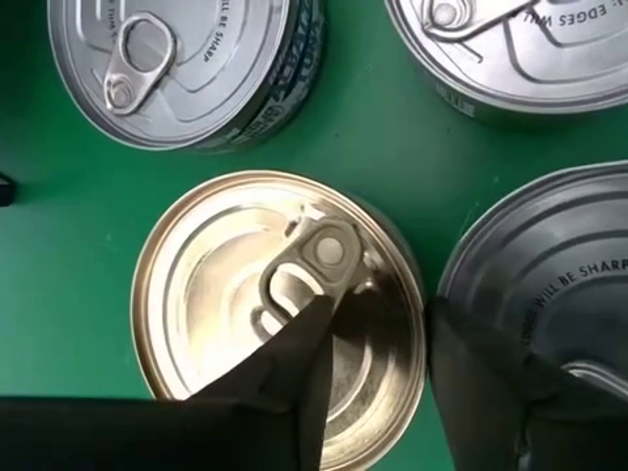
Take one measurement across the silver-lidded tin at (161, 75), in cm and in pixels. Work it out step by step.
True span ≈ 8.1 cm
Endpoints: (60, 75), (314, 75)
Span in pixels = 314 - 60 = 254 px
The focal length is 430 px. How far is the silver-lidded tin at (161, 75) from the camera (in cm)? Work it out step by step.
Distance from the camera = focal length × true span / span in pixels = 430 × 8.1 / 254 = 13.7 cm
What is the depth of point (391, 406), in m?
0.109
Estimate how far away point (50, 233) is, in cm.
18.7
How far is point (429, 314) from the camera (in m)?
0.099
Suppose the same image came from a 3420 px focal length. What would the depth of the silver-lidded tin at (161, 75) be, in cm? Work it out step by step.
Distance from the camera = focal length × true span / span in pixels = 3420 × 8.1 / 254 = 109.1 cm
